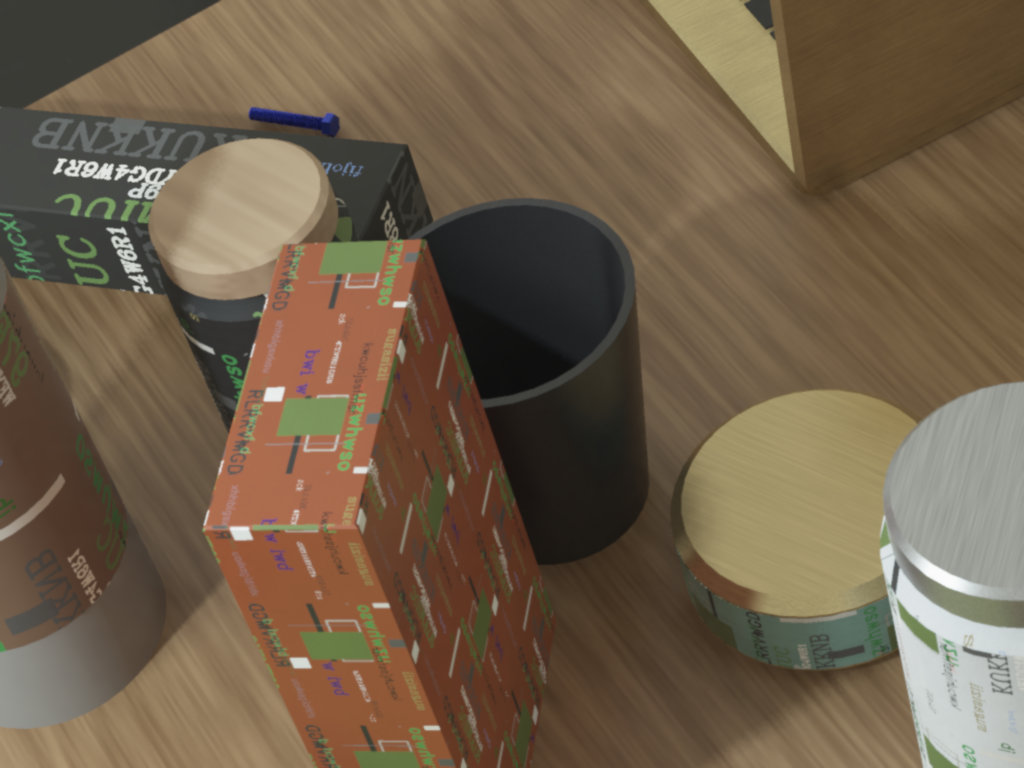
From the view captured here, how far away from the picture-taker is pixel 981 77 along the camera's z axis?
3.244ft

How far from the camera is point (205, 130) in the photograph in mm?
1028

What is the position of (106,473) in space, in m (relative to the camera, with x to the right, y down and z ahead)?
(-0.123, 0.027, 0.903)

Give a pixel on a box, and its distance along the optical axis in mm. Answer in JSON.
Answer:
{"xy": [379, 522], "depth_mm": 737}

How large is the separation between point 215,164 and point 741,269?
191 mm

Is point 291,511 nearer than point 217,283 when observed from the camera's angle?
Yes

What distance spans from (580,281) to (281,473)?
19.5cm

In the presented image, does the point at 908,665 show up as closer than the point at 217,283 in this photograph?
Yes

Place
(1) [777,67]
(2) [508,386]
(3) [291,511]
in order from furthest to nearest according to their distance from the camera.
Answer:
(1) [777,67] > (2) [508,386] > (3) [291,511]

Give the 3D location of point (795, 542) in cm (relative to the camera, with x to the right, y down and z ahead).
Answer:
(8.2, 4.6, 86.1)

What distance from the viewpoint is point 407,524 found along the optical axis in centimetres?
76.0

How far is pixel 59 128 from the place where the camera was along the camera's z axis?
1.045 m

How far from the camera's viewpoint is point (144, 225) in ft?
3.301

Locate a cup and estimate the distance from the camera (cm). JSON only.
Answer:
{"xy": [534, 330], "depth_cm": 92.8}

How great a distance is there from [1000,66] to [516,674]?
280 mm

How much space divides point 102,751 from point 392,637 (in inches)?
7.44

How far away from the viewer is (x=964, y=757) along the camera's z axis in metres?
0.747

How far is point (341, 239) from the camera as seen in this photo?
884 millimetres

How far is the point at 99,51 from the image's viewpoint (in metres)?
2.595
